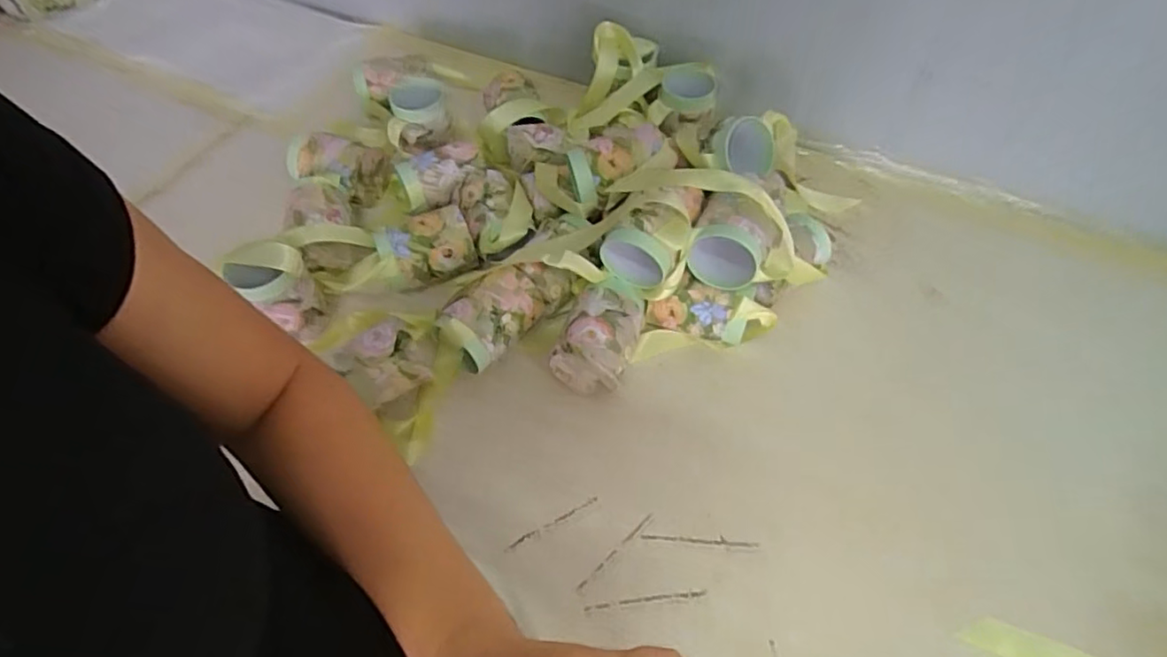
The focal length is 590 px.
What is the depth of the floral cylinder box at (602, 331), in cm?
59.2
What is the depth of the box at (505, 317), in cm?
61.3
